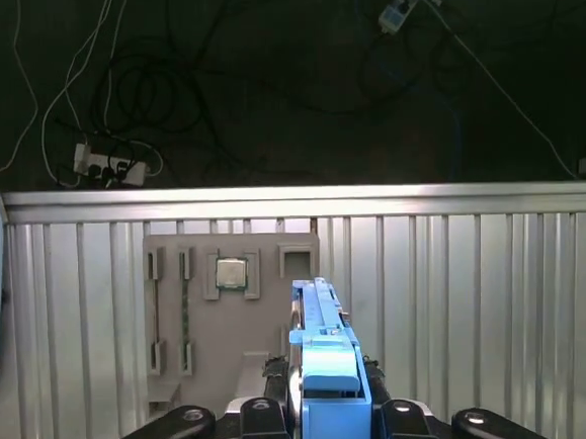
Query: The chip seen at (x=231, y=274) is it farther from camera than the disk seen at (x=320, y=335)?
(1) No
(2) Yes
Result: 2
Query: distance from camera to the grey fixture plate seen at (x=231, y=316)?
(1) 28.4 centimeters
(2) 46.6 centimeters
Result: 2
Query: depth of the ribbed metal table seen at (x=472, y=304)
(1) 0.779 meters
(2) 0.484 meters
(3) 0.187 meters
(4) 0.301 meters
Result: 2
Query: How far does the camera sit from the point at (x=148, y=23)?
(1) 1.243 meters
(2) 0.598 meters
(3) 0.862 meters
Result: 1
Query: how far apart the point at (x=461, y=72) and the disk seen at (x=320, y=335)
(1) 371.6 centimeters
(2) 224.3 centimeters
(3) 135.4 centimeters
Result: 3
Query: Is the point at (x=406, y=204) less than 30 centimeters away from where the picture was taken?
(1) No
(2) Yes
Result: 1
